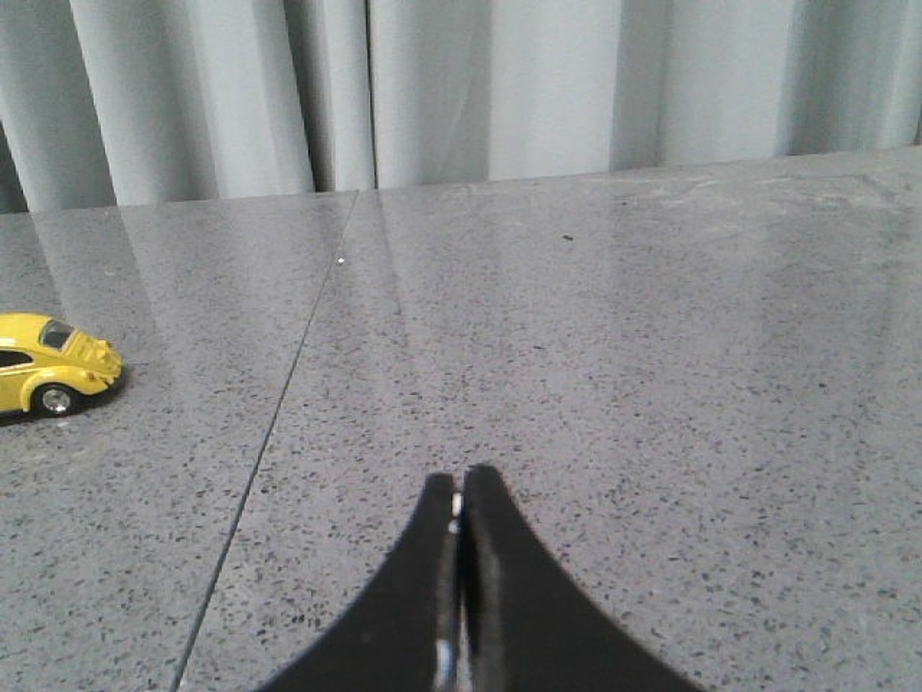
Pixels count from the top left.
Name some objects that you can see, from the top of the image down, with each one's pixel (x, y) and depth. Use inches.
- white curtain: [103, 101], 25.0 in
- yellow toy car: [48, 365], 12.6 in

